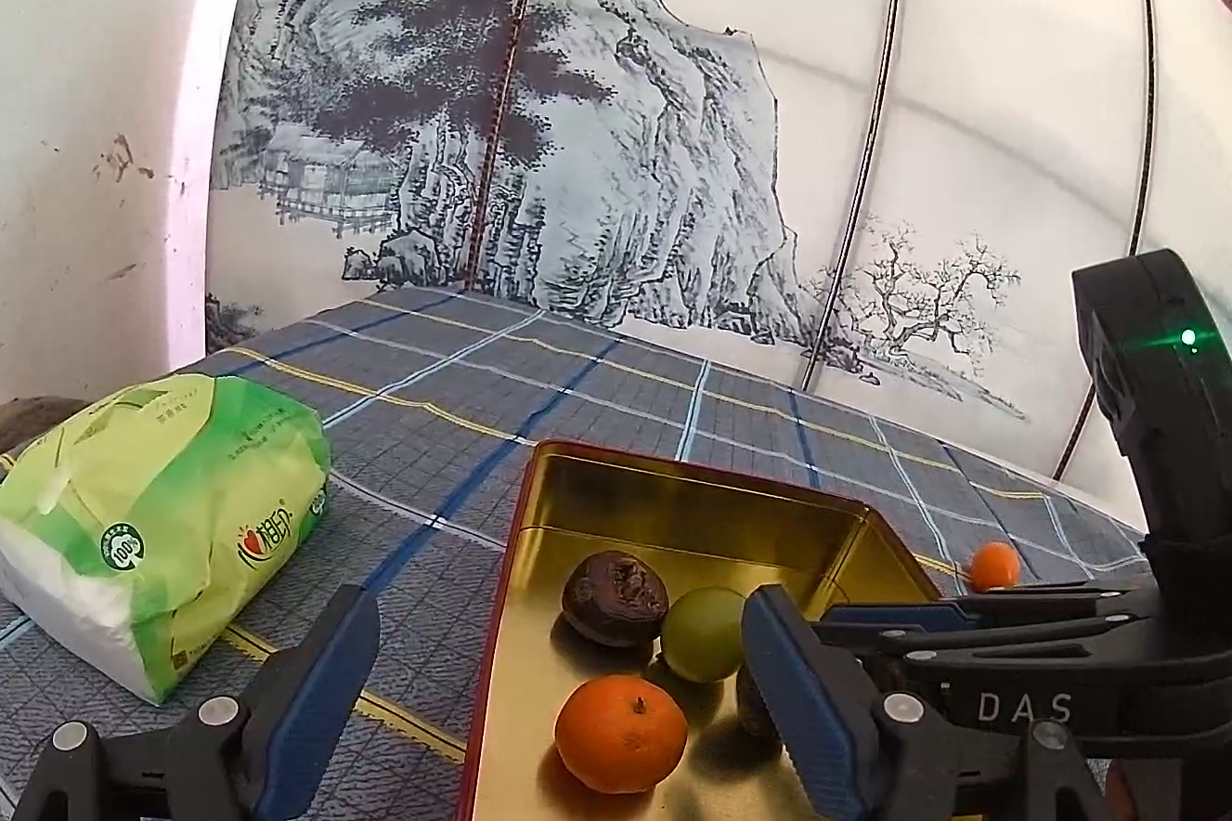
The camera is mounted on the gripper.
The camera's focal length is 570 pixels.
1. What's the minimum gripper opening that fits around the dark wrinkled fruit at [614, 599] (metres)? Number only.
0.039
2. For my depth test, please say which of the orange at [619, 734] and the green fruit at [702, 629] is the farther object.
green fruit
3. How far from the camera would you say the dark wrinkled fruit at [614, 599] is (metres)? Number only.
0.205
